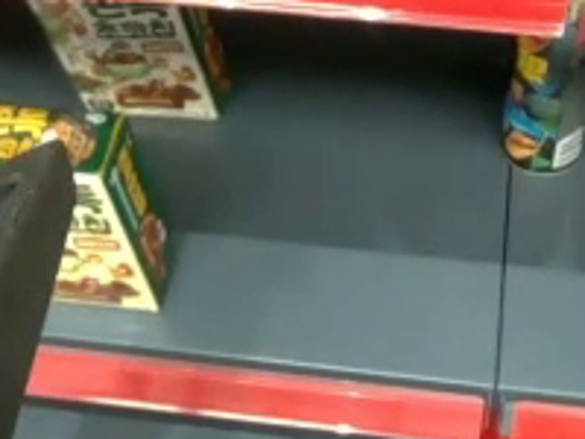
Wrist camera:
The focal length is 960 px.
Query: Depth of the spot at pixel (522, 329) from the viewer?
Result: I'd say 649 mm.
Query: what is distance of the spot at pixel (536, 311) to the camera
Result: It's 654 mm away.
Query: From the camera, how far is the spot at pixel (346, 65)?
Result: Depth: 775 mm.
Query: How far from the spot at pixel (346, 65) is the spot at pixel (446, 98)?
Result: About 86 mm apart.
Query: how far between the spot at pixel (536, 311) and the spot at pixel (212, 121)
Result: Estimated: 294 mm.
Query: Looking at this photo, what's the depth of the spot at pixel (446, 98)?
Result: 751 mm, roughly.
